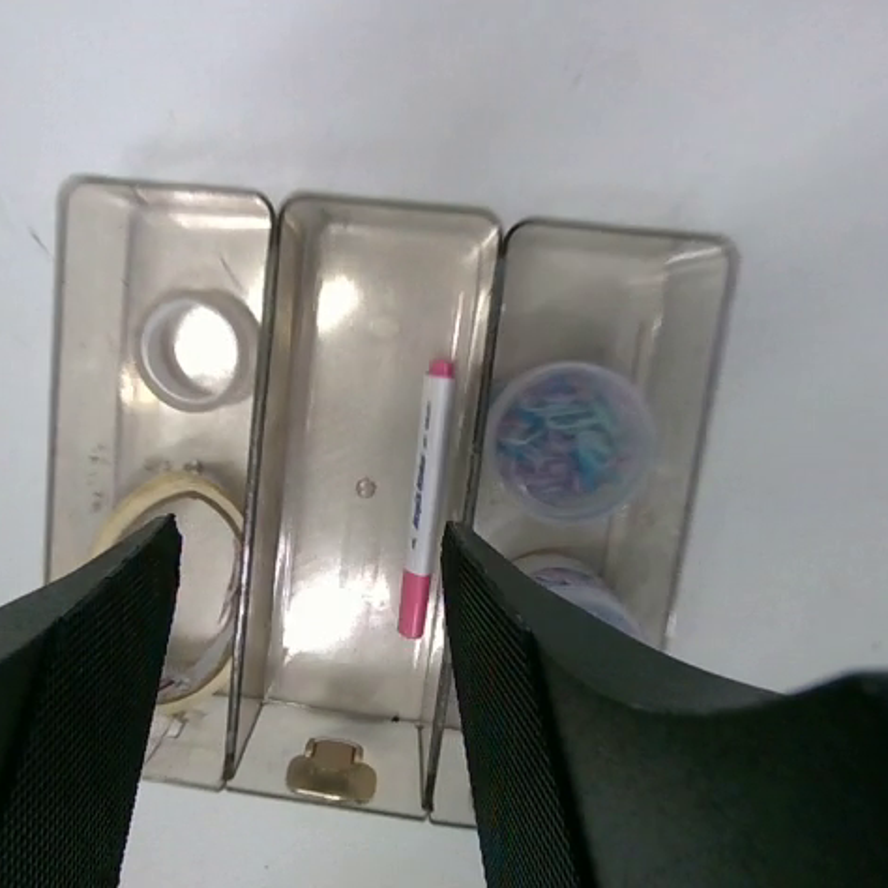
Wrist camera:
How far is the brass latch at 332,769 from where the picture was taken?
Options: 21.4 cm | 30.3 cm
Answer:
30.3 cm
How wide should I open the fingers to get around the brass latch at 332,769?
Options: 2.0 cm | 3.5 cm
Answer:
3.5 cm
